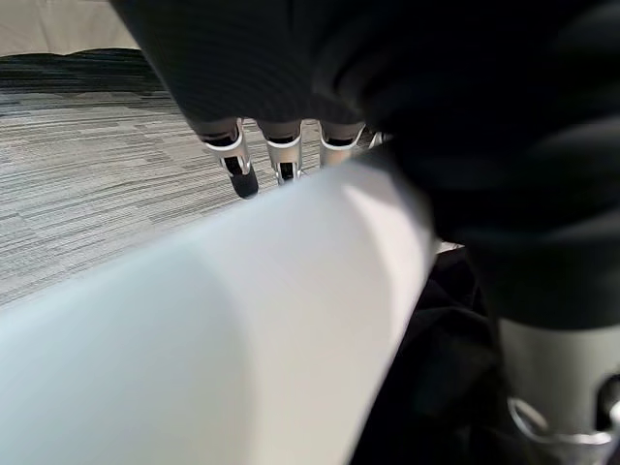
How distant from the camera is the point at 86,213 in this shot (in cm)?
67.5

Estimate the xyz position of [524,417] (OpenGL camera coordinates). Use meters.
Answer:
(0.054, -0.044, -0.079)

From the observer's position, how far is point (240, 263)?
0.190 ft

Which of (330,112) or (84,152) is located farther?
(84,152)

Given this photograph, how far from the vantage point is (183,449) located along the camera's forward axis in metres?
0.044

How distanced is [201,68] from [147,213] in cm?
76.0

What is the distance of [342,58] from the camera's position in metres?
0.064

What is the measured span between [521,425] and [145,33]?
0.138 meters

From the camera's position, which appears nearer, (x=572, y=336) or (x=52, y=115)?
(x=572, y=336)

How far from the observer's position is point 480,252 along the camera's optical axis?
0.064m

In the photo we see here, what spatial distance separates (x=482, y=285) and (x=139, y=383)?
0.074 m

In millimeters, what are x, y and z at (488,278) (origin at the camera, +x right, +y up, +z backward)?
(38, -6, -67)

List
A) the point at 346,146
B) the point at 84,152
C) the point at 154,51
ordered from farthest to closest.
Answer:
the point at 84,152
the point at 346,146
the point at 154,51

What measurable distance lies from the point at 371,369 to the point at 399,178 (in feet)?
0.153

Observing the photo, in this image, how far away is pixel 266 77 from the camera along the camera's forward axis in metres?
0.078

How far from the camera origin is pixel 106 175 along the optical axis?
2.541 ft

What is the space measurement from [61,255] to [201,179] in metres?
0.412

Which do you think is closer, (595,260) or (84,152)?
(595,260)

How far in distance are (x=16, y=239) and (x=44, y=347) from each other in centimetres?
73.0

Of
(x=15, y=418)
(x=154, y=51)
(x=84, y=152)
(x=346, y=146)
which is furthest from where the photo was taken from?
(x=84, y=152)

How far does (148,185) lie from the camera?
2.639 ft

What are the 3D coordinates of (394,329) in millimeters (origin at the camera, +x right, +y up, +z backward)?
(18, -18, -68)

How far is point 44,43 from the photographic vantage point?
82.3cm
